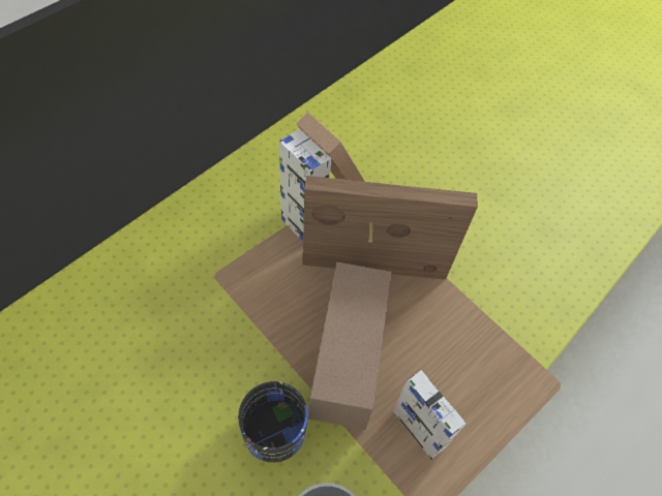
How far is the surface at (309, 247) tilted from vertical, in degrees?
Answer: Approx. 0 degrees
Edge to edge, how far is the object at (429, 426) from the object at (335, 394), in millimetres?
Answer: Approx. 32 mm
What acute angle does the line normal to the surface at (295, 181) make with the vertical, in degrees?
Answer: Approx. 90 degrees
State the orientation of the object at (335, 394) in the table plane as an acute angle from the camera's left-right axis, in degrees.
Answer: Approx. 80 degrees
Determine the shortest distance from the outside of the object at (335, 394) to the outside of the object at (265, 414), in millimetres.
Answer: Approx. 4 mm
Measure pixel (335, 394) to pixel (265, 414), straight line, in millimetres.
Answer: Approx. 120 mm
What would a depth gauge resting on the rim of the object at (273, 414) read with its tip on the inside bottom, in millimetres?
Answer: Approx. 65 mm
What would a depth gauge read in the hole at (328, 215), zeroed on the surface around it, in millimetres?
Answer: Approx. 7 mm
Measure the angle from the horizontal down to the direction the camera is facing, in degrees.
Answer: Approx. 57 degrees
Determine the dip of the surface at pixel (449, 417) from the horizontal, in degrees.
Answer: Approx. 0 degrees
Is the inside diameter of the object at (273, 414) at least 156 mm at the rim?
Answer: No
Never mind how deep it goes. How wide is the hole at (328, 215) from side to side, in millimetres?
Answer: Approx. 44 mm
